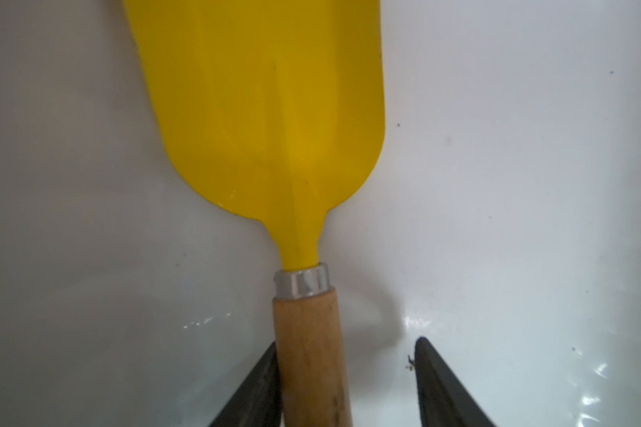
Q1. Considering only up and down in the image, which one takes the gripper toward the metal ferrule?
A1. up

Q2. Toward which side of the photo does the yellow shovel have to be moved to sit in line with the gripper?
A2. right

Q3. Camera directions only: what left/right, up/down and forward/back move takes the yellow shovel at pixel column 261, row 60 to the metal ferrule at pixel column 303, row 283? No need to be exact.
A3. 13mm to the right, 63mm down and 0mm forward

